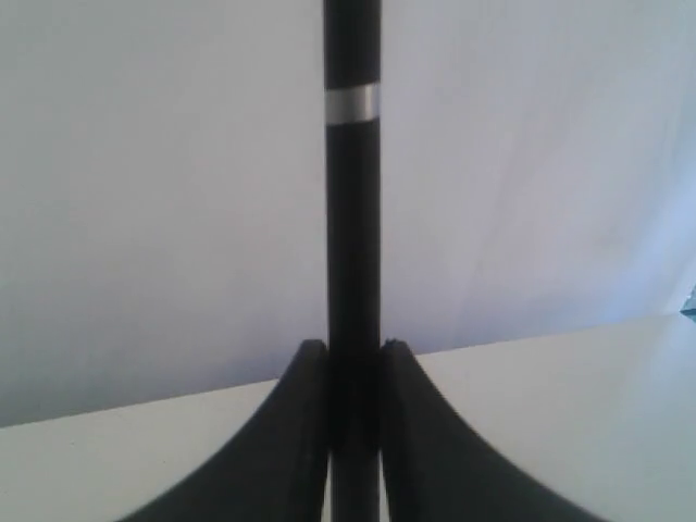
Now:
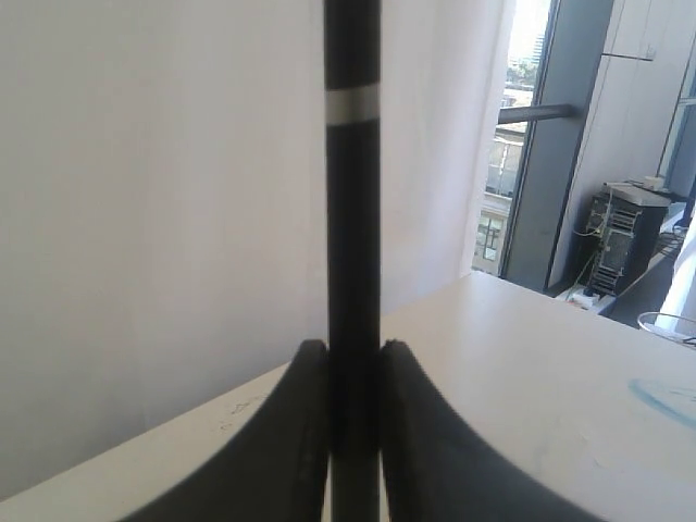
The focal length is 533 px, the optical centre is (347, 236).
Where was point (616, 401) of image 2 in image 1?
out of view
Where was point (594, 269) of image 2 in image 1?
out of view
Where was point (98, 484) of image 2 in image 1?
[218, 418]
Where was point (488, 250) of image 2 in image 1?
out of view
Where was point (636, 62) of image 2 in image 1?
out of view
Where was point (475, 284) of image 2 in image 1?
[679, 330]
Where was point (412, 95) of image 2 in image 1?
[670, 86]
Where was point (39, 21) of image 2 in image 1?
out of view
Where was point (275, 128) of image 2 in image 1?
[485, 101]
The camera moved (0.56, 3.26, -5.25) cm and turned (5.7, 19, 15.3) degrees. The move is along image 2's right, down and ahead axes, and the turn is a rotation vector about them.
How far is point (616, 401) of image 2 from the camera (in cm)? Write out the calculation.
Match in image 1: out of view, so can't triangulate
Depth by eye ≈ 55.9 cm
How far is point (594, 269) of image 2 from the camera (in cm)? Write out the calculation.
Match in image 1: out of view, so can't triangulate
Depth by eye ≈ 257.7 cm
